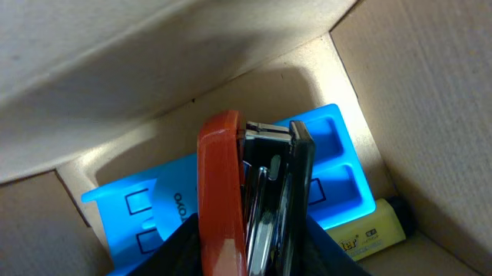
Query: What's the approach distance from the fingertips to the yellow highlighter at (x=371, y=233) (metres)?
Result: 0.029 metres
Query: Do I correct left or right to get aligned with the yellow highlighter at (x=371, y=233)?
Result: Right
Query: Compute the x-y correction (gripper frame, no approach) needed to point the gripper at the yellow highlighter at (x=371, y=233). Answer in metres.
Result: 0.068 metres right, then 0.034 metres down
